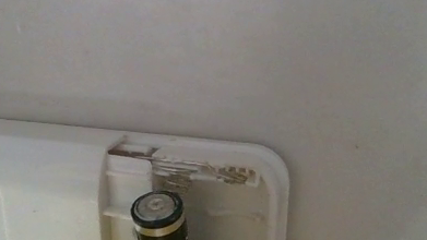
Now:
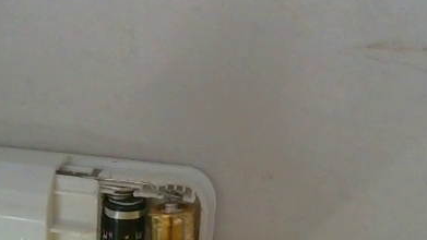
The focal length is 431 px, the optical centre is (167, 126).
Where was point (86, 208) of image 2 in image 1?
[140, 188]
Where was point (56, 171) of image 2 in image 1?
[108, 152]
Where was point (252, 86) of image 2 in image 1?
[329, 41]
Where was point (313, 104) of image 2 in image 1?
[412, 57]
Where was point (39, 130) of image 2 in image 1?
[96, 104]
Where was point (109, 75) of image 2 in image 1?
[162, 41]
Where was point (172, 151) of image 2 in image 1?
[236, 122]
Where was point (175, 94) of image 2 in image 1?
[236, 57]
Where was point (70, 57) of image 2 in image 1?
[120, 24]
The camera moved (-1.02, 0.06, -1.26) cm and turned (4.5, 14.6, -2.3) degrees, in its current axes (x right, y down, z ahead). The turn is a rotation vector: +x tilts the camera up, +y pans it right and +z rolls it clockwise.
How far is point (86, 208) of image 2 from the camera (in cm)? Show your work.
Match in image 1: (140, 188)
Lens distortion: small
Corrected for the turn = (140, 188) rotated by (-4.5, -14.6, 2.3) degrees = (21, 224)
Parallax in x = 21 − 86 = -65 px
Pixels from centre = 21 − 167 = -146 px
Depth = (focal length × move right − pixels from centre × move ahead) ÷ parallax = (431 × (-1.02) − (-146) × (-1.26)) ÷ (-65) = (-439.62 − 183.96) ÷ (-65) = -623.58 ÷ (-65) = 9.6 cm
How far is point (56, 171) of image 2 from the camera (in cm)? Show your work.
Match in image 1: (108, 152)
Lens distortion: small
Corrected for the turn = (108, 152) rotated by (-4.5, -14.6, 2.3) degrees = (-13, 185)
Parallax in x = -13 − 56 = -69 px
Pixels from centre = -13 − 167 = -180 px
Depth = (focal length × move right − pixels from centre × move ahead) ÷ parallax = (431 × (-1.02) − (-180) × (-1.26)) ÷ (-69) = (-439.62 − 226.8) ÷ (-69) = -666.42 ÷ (-69) = 9.7 cm
